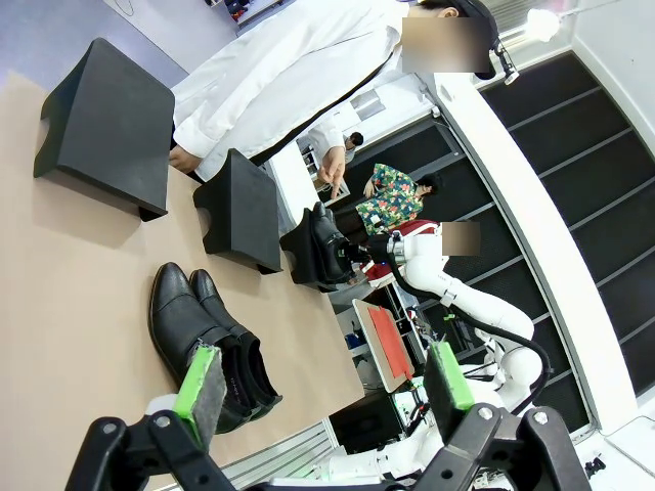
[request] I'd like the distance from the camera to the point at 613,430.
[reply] It's about 3030 mm away.
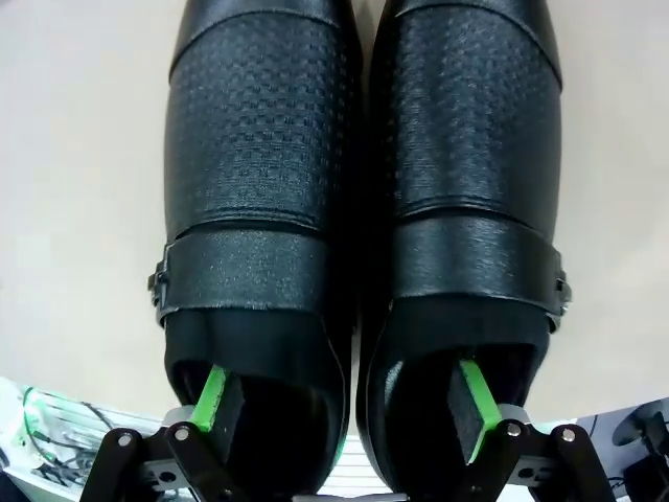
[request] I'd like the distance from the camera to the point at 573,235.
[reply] It's about 179 mm away.
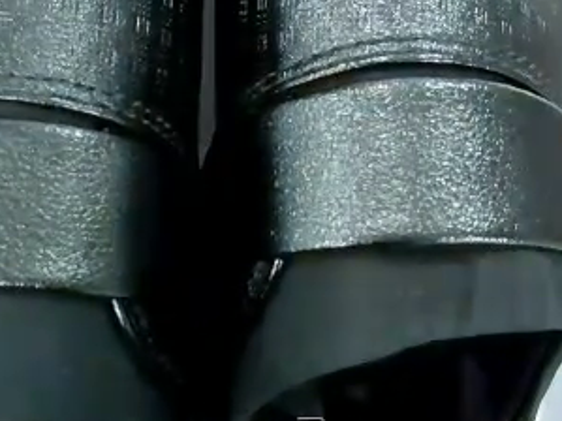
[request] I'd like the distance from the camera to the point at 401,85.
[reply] It's about 90 mm away.
